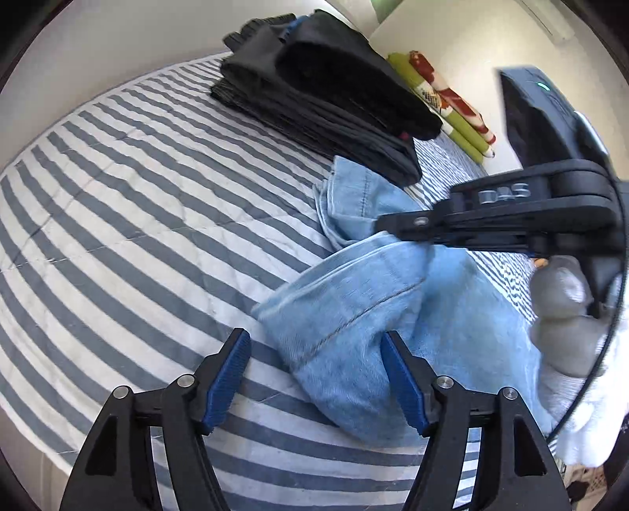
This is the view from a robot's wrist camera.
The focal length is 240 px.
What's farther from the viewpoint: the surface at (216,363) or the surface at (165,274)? The surface at (165,274)
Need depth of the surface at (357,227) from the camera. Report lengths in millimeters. ~159 millimetres
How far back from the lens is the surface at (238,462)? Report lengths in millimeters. ~91 millimetres
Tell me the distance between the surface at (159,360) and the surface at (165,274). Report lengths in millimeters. ~48 millimetres
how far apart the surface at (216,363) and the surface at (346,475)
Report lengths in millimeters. ~109 millimetres
